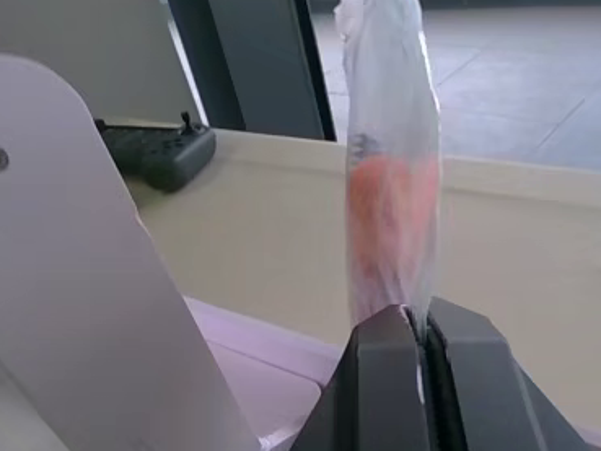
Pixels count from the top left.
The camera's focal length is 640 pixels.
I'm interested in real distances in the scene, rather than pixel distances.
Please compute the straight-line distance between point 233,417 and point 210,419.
0.9cm

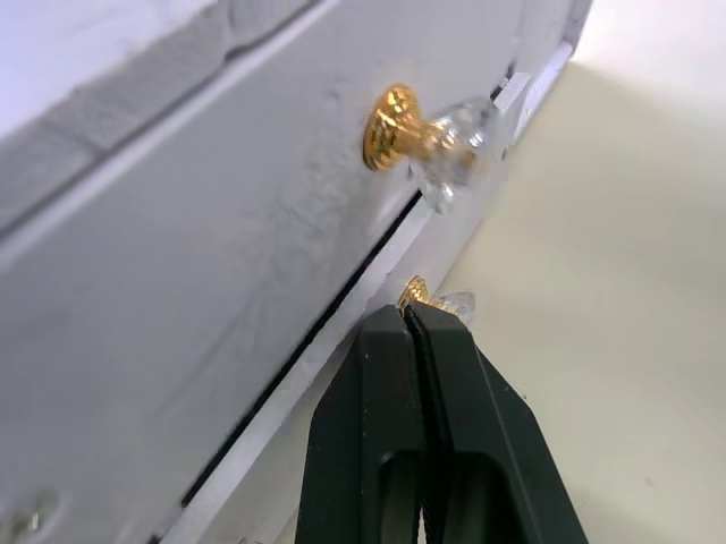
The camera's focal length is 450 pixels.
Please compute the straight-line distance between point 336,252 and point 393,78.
3.0cm

